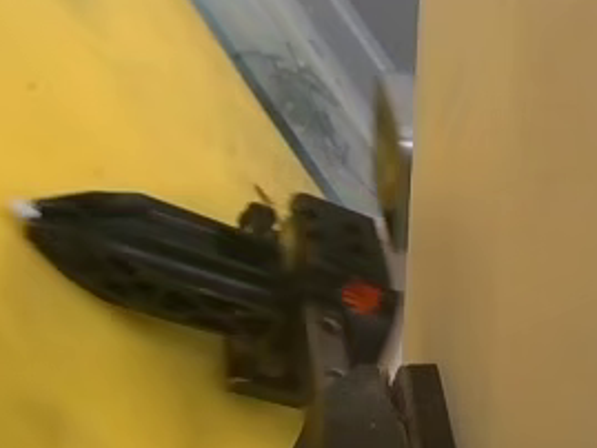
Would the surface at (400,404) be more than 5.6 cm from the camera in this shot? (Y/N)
Y
